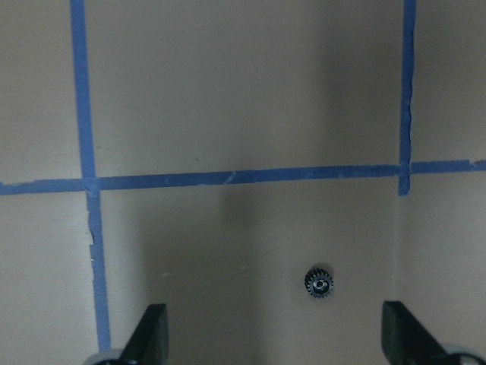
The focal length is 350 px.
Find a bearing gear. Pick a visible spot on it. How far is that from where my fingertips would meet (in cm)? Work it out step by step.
Where the fingertips would meet: at (272, 310), depth ≈ 16.0 cm
Bearing gear: at (320, 284), depth ≈ 28.5 cm
Ahead = object depth - fingertip depth = 28.5 - 16.0 = 12.5 cm
Right of the fingertips ≈ 4.8 cm
Down from the fingertips ≈ 2.4 cm
Straight-line distance = sqrt(ahead^2 + right^2 + down^2) = sqrt(12.5^2 + 4.8^2 + 2.4^2) = 13.6 cm
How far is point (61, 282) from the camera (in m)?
0.271
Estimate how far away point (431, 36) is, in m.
0.270
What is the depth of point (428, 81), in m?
0.274
